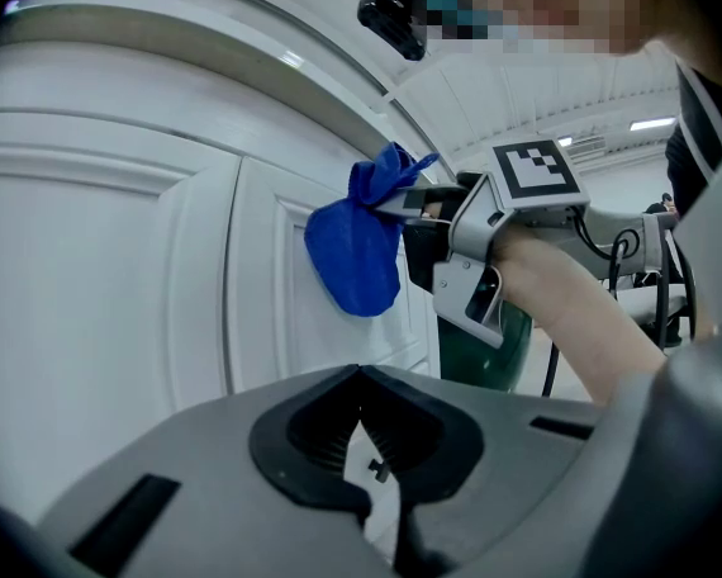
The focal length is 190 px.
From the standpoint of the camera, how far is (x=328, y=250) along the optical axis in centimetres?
15.6

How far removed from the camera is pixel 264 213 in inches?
5.08

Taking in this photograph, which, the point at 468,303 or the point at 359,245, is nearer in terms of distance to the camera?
the point at 468,303

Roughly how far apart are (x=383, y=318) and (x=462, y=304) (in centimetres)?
11.9

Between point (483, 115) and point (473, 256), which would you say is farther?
point (483, 115)

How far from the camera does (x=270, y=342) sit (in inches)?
4.94

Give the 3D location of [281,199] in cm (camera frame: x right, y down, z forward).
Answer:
(-6.6, -7.3, 14.0)

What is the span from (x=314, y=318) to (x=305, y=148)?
0.175 m

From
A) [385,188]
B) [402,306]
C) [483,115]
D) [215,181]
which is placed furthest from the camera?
[483,115]

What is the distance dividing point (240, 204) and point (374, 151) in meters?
0.221

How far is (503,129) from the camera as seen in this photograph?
80.58 inches

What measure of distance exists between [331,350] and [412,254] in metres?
0.120

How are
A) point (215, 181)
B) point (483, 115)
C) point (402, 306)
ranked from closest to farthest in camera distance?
point (215, 181) < point (402, 306) < point (483, 115)

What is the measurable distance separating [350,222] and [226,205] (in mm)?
96

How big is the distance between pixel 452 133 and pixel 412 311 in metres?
3.413

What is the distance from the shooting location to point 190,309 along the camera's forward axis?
90 mm

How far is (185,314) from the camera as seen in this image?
88mm

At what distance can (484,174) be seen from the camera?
0.111 m

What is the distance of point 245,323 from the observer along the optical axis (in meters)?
0.114

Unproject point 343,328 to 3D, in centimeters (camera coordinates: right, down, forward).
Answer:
(-1.7, 4.0, 18.7)

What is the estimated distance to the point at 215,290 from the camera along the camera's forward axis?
102mm

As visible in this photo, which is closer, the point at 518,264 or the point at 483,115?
the point at 518,264

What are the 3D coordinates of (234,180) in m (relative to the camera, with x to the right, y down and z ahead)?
(-0.094, -0.079, 0.113)
